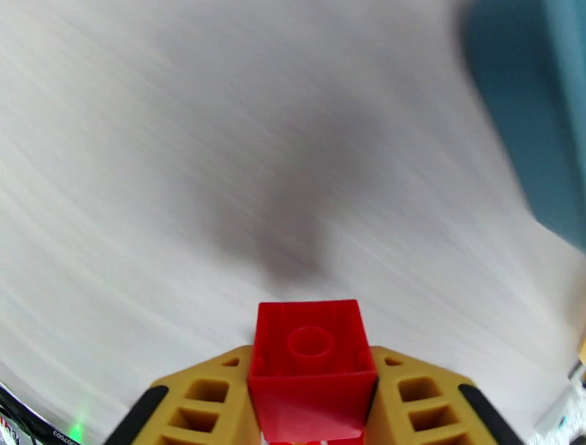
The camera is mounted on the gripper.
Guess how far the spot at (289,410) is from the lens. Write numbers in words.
Seven centimetres
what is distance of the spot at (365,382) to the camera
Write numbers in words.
Seven centimetres
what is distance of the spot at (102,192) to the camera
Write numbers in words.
Ten centimetres
